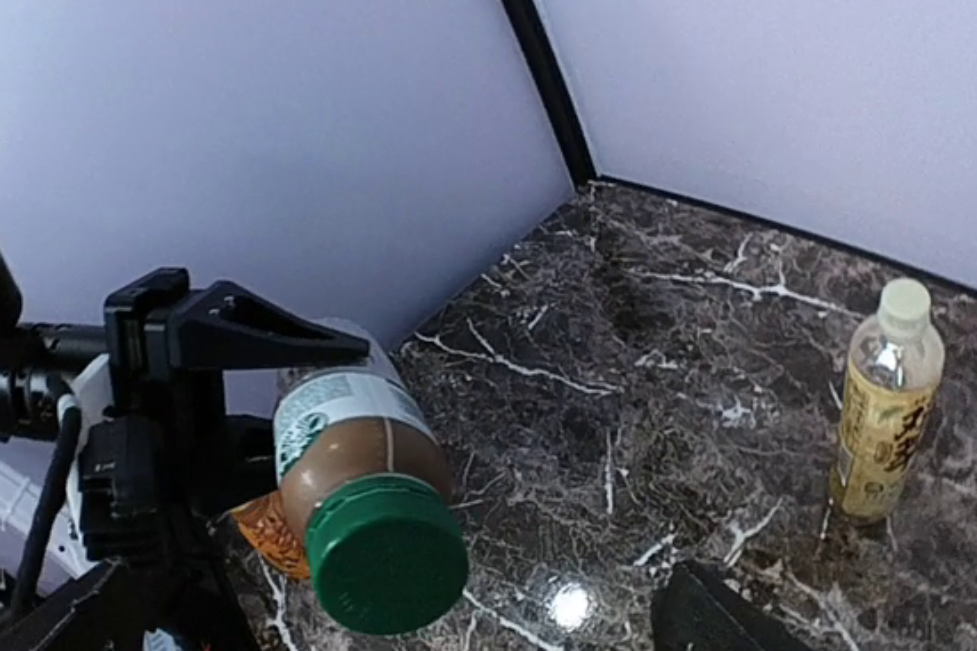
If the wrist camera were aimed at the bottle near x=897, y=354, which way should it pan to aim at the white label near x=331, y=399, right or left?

left

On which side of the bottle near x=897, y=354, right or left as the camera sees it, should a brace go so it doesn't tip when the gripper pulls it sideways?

left

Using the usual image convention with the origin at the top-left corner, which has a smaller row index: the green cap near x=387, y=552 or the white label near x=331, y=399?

the white label

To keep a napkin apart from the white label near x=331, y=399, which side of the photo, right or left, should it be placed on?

right

